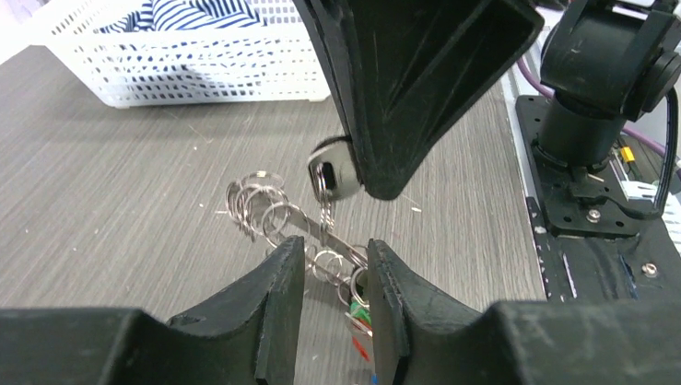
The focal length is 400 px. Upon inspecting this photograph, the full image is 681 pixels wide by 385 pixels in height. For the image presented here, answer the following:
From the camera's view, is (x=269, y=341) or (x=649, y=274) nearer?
(x=269, y=341)

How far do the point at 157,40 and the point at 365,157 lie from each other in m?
0.345

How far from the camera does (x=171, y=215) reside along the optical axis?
35.6 cm

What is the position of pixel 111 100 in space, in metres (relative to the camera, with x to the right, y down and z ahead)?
(-0.268, -0.108, 0.467)

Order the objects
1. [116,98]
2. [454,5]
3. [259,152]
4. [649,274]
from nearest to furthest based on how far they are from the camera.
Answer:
[454,5] → [649,274] → [259,152] → [116,98]

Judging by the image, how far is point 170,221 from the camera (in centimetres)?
35.1

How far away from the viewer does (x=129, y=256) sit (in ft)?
1.067

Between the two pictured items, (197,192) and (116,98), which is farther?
(116,98)

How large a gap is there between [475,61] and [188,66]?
0.370 metres

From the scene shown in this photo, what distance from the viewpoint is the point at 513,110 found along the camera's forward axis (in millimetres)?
449

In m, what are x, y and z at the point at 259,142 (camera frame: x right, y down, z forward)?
(-0.086, -0.053, 0.426)

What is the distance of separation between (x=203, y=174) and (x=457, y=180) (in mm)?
245

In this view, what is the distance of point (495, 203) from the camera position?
351mm

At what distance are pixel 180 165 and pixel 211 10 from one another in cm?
27.1

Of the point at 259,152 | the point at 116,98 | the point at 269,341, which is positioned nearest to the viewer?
the point at 269,341

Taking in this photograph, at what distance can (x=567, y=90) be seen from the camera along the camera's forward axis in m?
0.313

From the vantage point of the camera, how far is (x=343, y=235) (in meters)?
0.333

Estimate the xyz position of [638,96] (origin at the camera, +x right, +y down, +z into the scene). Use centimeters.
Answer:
(21.2, -6.9, 28.1)

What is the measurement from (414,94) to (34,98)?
0.568 meters

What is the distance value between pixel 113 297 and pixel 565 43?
38.7 cm

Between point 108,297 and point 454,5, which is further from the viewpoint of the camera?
point 108,297

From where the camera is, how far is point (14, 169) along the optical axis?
1.341 ft

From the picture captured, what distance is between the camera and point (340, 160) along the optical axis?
0.467 ft
